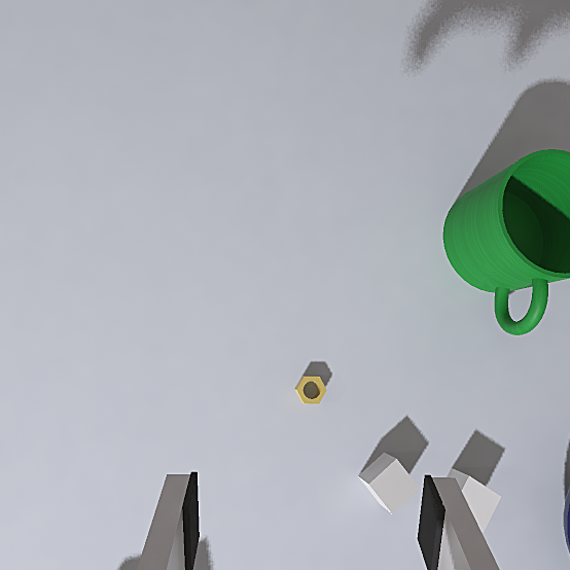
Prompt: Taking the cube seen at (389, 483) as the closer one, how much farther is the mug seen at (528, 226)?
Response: approx. 2.7 inches

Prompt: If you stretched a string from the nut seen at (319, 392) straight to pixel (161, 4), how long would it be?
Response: approx. 12.7 inches

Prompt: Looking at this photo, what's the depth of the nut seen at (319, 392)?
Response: approx. 15.4 inches

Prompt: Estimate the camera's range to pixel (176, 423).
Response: approx. 15.0 inches

